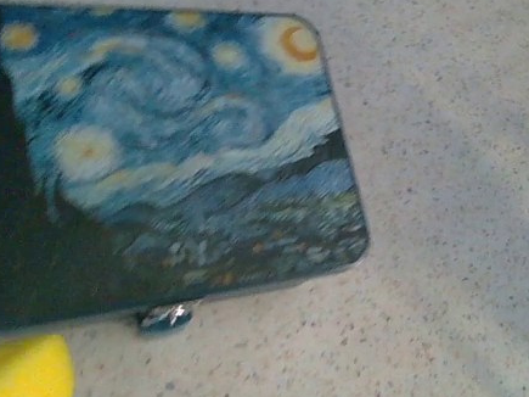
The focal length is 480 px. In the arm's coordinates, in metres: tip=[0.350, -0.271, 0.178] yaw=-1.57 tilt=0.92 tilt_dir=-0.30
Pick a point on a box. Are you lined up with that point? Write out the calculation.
Box: pixel (127, 140)
Going straight down, the gripper lands at: (186, 373)
Offset right in the image: about -0.042 m
Offset up in the image: about 0.085 m
Image right, in the arm's axes = (cos(yaw), sin(yaw)) = (cos(-1.57), sin(-1.57)) = (0.001, -1.000)
Image up, in the arm's axes = (-sin(yaw), cos(yaw)) = (1.000, 0.001)
Move = offset right * image right + offset up * image up = -0.042 * (0.001, -1.000) + 0.085 * (1.000, 0.001) = (0.085, 0.042) m
New position = tip + move = (0.350, -0.271) + (0.085, 0.042) = (0.435, -0.229) m
Length of the move = sqrt(0.085^2 + 0.042^2) = 0.095 m
Lined up (within 0.02 m)? 0.095 >= 0.02, so no
